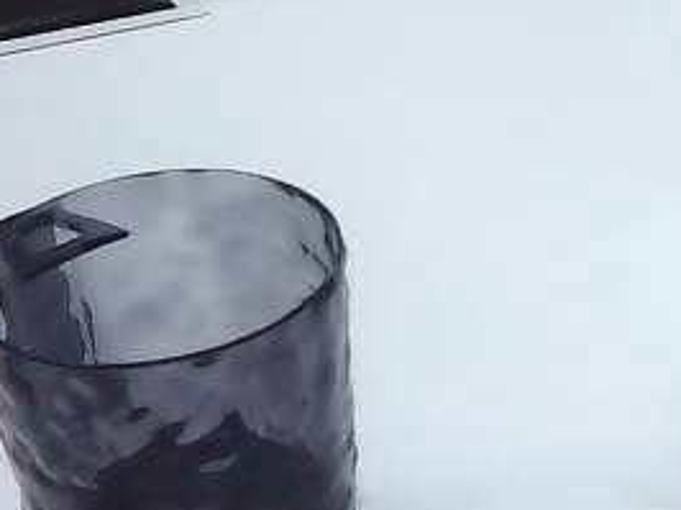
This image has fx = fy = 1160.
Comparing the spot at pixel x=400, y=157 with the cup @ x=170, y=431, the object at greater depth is the spot at pixel x=400, y=157.
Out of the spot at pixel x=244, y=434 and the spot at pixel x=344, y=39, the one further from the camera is the spot at pixel x=344, y=39.
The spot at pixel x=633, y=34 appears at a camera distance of 58.4 cm.
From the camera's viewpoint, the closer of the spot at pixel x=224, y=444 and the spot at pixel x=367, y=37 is the spot at pixel x=224, y=444.
